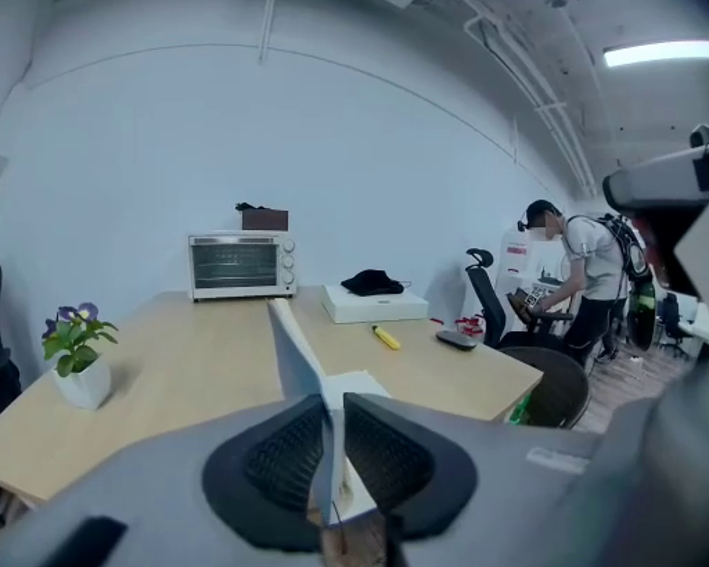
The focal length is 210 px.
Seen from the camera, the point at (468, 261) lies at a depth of 1705 millimeters.
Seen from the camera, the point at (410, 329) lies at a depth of 591 millimeters.
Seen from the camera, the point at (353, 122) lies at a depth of 1052 millimeters.
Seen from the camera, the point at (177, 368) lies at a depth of 281 millimeters.
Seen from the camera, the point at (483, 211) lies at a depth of 1721 millimeters.
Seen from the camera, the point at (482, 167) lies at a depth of 1644 millimeters.
